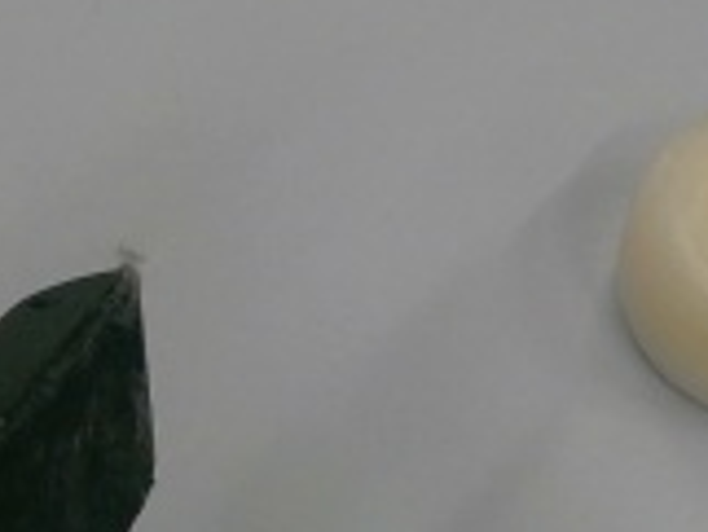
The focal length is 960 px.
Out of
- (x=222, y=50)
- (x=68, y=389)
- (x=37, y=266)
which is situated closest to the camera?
(x=68, y=389)

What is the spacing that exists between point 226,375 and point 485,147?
86 mm

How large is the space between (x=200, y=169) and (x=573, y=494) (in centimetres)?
12.1

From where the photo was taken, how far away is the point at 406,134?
24.3cm

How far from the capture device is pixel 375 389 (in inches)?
8.13

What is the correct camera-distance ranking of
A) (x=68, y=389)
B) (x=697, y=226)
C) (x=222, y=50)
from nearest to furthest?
1. (x=68, y=389)
2. (x=697, y=226)
3. (x=222, y=50)

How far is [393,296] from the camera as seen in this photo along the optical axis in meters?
0.218

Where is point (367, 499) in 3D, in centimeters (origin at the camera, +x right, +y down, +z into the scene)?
(0.3, 4.7, 19.4)

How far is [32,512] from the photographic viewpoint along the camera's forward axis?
0.250 ft

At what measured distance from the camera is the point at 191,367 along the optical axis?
8.40 inches

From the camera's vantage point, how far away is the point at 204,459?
20.2cm

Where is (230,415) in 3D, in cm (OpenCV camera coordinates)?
(-2.6, 3.2, 20.6)

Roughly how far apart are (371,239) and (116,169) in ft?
0.226

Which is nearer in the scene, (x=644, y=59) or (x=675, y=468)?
(x=675, y=468)

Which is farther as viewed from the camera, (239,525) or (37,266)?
(37,266)

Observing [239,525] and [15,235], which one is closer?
[239,525]

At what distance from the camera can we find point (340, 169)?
23.9cm

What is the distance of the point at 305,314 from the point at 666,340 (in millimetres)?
79

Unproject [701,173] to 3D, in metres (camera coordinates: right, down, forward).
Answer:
(0.072, -0.019, 0.194)

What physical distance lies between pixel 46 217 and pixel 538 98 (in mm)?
127

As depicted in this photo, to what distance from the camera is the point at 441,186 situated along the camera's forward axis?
0.233m

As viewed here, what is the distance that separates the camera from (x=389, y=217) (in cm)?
23.0
